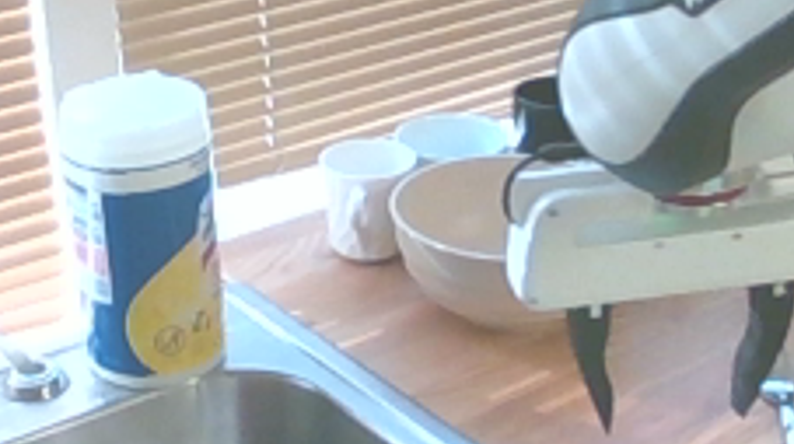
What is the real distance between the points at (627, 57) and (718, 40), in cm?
4.7
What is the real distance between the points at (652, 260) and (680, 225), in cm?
2.5
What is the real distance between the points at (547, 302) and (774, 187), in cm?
13.7
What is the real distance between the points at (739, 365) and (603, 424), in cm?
9.0
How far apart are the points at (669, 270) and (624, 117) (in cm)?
21.3
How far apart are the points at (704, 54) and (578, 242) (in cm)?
23.0
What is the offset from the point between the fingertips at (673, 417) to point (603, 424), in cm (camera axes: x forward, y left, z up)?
-1.3, 4.6, -0.2
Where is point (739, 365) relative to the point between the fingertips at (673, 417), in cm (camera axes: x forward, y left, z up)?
-1.0, -3.7, 3.3
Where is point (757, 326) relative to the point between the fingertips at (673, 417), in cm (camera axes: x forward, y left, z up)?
-3.8, -3.6, 6.0
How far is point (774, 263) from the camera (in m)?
0.784
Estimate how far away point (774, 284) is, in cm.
79.9
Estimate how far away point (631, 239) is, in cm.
77.4
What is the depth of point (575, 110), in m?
0.628
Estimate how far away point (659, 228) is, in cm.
77.4
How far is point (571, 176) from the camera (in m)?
0.771
